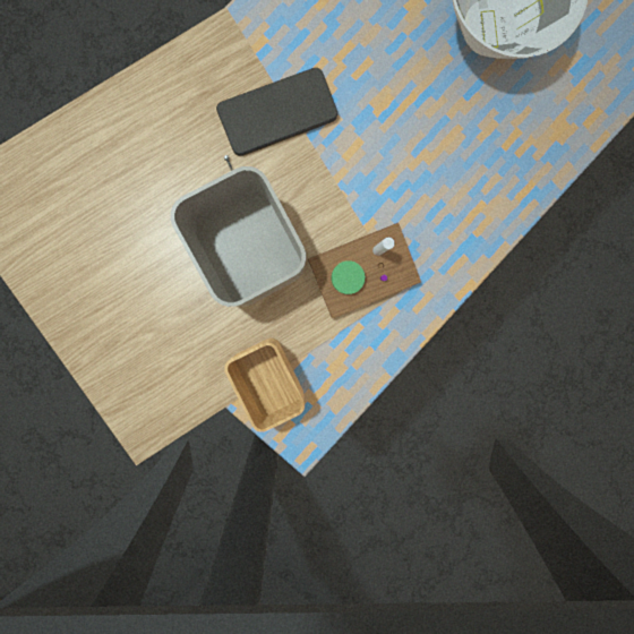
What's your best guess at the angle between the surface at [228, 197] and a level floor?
90°
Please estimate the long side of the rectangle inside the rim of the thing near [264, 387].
9 centimeters
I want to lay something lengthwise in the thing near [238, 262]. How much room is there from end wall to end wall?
12 centimeters
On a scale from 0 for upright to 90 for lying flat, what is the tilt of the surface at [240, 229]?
90°
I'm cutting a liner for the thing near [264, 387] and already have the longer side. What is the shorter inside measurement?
6 centimeters
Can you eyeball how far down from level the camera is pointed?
86°
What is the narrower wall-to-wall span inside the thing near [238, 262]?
11 centimeters
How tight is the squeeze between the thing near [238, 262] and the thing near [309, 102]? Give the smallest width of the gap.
5 centimeters
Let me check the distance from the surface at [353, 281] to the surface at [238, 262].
15 centimeters
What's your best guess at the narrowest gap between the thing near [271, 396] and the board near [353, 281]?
8 centimeters
